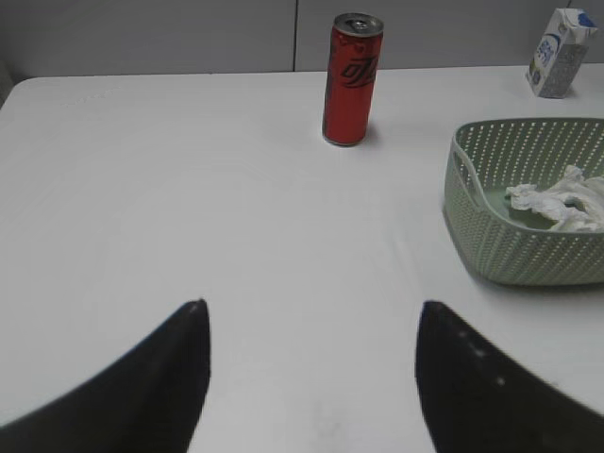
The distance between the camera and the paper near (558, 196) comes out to 47.0 centimetres.
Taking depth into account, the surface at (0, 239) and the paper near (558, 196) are 54.6 centimetres apart.
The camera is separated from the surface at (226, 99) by 62.7 centimetres.
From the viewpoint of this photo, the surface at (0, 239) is 44.3 centimetres away.
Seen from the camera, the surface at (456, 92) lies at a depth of 66.7 centimetres.
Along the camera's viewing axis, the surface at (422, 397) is 11.3 centimetres out.
